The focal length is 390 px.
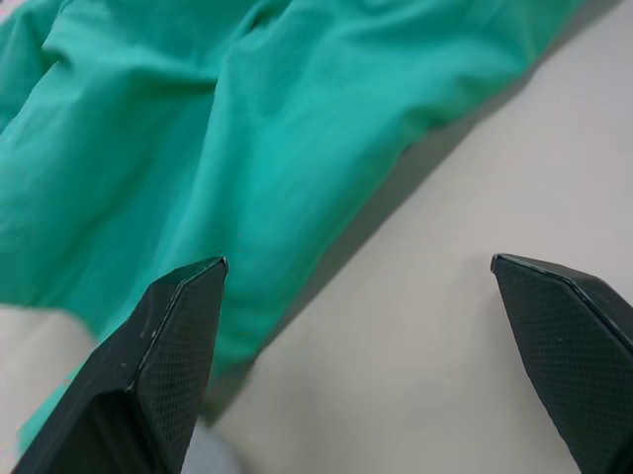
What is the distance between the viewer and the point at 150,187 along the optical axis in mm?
147

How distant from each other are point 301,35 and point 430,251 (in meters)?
0.084

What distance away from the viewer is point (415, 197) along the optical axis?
0.134 m

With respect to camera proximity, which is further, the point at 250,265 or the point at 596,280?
the point at 250,265

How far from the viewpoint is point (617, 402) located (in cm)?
6.1

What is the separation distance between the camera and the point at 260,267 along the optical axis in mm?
116

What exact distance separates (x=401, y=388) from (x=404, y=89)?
0.086 meters

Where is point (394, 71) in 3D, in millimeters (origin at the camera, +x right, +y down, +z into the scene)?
(23, -49, 115)

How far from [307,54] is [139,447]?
0.393 ft

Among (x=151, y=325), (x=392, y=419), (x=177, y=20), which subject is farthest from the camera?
(x=177, y=20)

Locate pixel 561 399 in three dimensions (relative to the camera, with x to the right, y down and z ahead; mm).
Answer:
(47, 31, 73)

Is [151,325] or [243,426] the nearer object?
[151,325]

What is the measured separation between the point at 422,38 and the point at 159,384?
114 millimetres

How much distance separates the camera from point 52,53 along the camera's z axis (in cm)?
14.9

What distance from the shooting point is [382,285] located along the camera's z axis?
0.424ft

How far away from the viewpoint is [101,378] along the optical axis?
0.189 ft

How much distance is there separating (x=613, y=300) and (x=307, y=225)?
0.072 meters

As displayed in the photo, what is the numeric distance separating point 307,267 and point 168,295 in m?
0.055

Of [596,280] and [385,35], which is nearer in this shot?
[596,280]

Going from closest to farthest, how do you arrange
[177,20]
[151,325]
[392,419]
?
[151,325] → [392,419] → [177,20]

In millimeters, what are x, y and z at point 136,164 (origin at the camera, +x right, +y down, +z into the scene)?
(-67, -27, 145)

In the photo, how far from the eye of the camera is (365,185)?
0.112 metres

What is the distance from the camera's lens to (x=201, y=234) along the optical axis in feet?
0.392
